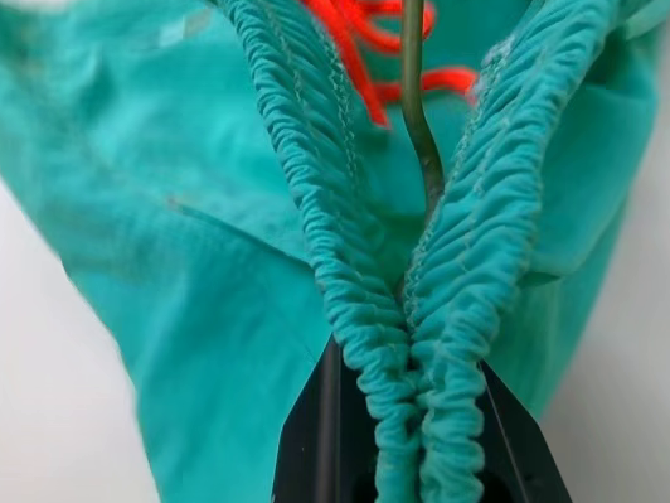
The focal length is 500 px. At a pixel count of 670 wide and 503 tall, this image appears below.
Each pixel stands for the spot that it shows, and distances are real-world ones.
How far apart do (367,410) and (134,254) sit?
0.113m

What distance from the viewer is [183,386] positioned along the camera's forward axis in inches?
5.53

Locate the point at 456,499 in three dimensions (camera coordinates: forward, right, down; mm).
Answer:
(56, 14, 28)

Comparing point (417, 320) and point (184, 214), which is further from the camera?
point (184, 214)

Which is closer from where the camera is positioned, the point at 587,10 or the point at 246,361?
the point at 587,10

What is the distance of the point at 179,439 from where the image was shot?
0.448 ft

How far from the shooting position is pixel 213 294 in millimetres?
144

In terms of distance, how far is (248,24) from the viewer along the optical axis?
101mm

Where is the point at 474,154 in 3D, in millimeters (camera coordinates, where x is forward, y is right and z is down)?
(78, 22, -15)

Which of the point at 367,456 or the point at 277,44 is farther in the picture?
the point at 277,44

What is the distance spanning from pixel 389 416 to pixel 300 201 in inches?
1.40

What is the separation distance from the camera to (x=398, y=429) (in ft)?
0.197

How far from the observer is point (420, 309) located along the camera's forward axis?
7.1 cm

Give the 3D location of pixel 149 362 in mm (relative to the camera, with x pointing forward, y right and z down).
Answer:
(143, -54, 32)

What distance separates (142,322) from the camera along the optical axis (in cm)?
14.9

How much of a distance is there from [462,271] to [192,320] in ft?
0.319

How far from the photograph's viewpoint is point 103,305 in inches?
6.05

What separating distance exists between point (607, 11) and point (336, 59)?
5.5cm

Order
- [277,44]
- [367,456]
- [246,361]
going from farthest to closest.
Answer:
[246,361] > [277,44] > [367,456]

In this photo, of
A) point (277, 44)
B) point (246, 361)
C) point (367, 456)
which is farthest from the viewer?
point (246, 361)

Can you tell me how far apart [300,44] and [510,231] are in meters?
0.061

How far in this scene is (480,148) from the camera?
0.078 meters
